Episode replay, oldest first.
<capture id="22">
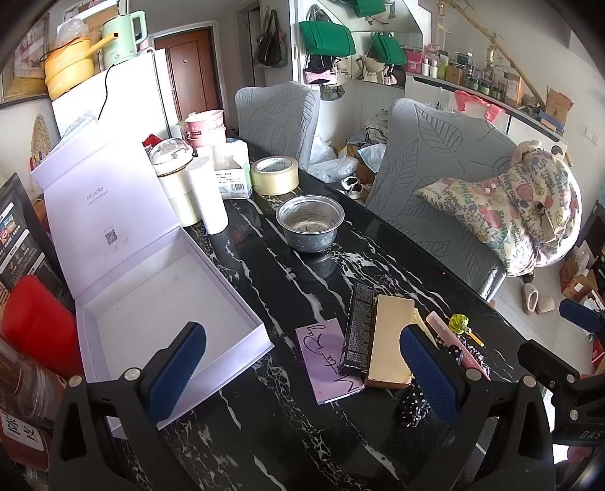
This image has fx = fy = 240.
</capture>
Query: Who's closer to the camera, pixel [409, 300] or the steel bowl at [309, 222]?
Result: pixel [409, 300]
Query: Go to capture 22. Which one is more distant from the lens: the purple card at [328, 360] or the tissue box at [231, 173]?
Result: tissue box
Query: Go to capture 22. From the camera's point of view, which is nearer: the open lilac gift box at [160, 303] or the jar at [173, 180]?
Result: open lilac gift box
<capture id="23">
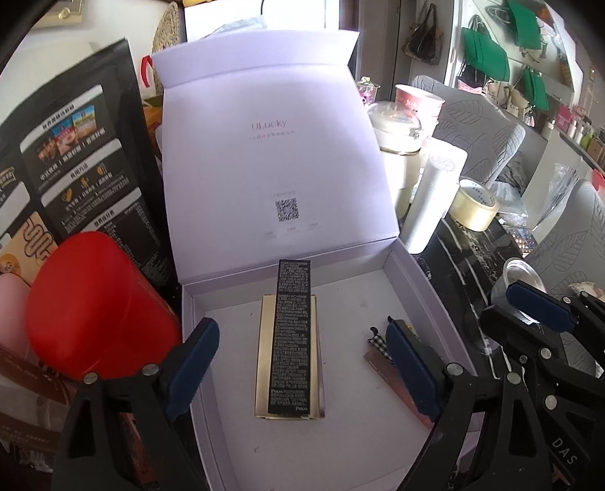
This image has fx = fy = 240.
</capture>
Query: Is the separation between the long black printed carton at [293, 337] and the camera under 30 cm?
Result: yes
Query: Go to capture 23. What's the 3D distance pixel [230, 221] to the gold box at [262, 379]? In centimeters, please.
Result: 13.4
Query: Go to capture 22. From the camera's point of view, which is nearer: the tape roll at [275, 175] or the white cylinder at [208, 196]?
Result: white cylinder
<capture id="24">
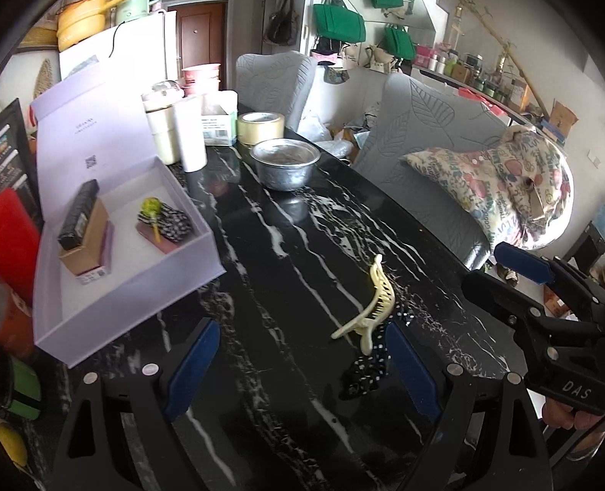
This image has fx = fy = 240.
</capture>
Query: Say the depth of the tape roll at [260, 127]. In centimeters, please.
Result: 43.0
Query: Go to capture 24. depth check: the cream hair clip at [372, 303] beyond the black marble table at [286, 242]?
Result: no
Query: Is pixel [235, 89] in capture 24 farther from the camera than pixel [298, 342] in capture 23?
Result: yes
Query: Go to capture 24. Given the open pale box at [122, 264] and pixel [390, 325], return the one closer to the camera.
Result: pixel [390, 325]
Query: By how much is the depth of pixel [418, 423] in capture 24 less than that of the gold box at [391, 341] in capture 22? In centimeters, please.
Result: 6.9
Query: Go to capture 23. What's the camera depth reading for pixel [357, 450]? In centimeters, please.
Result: 14.3
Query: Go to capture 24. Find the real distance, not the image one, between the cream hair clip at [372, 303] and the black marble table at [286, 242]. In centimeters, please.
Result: 12.3
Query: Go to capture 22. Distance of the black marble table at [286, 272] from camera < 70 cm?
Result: yes
